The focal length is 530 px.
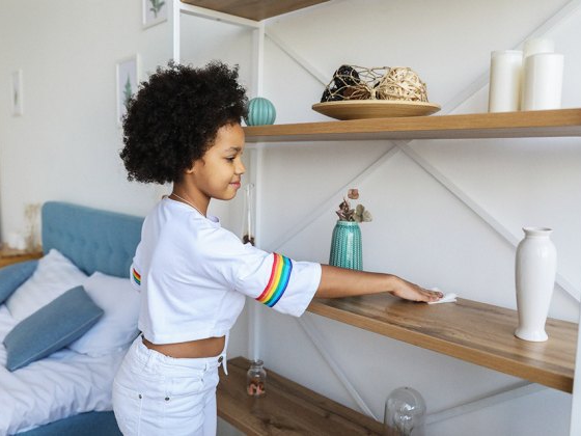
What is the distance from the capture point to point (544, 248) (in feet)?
3.28

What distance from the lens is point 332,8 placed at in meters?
1.70

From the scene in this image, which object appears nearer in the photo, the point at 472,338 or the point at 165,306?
the point at 472,338

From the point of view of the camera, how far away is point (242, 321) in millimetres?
2211

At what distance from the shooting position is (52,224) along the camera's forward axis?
133 inches

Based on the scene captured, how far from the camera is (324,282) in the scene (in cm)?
123

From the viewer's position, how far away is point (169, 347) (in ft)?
4.37

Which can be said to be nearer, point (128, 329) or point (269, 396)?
point (269, 396)

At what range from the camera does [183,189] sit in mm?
1349

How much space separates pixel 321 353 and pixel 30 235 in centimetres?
303

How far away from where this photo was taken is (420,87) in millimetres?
1262

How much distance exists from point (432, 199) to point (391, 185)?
14 centimetres

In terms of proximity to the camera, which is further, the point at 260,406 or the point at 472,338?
the point at 260,406

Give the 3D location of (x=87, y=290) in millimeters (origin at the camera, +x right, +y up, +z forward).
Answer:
(-956, -340, 2485)

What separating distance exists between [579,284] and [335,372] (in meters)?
0.85

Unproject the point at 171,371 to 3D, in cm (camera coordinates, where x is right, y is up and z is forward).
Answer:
(-30, -38, 132)

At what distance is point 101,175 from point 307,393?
6.33 feet

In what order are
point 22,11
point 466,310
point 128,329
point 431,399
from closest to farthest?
point 466,310 < point 431,399 < point 128,329 < point 22,11

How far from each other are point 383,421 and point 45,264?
88.0 inches

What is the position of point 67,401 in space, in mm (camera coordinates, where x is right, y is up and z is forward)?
(-832, -685, 1971)

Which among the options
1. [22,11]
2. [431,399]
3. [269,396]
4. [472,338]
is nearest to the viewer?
[472,338]

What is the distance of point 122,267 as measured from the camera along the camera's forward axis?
2597 millimetres

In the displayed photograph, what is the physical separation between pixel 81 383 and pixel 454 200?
1.54m
